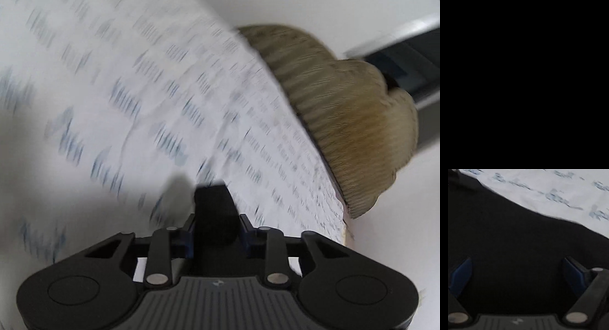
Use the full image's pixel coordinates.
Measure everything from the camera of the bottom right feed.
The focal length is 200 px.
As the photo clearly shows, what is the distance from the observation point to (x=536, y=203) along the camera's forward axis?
10.29 inches

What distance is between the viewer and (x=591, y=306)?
0.07m

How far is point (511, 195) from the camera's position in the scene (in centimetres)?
27.4

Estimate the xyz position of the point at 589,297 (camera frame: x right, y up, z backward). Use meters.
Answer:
(0.023, -0.019, -0.075)

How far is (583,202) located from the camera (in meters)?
0.26

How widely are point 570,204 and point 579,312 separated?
21.2cm

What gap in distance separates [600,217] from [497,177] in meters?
0.17

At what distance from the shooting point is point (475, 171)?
32.5cm

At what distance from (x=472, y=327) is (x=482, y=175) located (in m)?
0.30

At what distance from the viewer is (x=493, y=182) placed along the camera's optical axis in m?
0.30

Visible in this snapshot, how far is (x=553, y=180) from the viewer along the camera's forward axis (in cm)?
29.9

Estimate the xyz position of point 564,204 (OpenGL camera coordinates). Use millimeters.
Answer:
(47, 59, -259)

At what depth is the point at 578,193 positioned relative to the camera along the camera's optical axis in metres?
0.28

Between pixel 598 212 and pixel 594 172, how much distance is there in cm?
10.9
